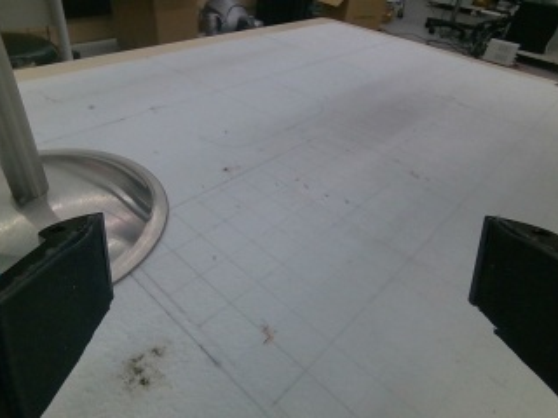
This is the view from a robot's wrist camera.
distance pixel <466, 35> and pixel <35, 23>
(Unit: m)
Looks like 3.297 metres.
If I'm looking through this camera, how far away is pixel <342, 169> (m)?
Roughly 0.304 metres from the viewpoint.
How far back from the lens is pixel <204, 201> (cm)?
It's roughly 24.8 centimetres from the lens.
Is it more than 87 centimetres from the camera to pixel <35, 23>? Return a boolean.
True
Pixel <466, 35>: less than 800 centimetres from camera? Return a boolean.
True
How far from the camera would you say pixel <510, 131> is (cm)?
Depth: 41.3 centimetres.
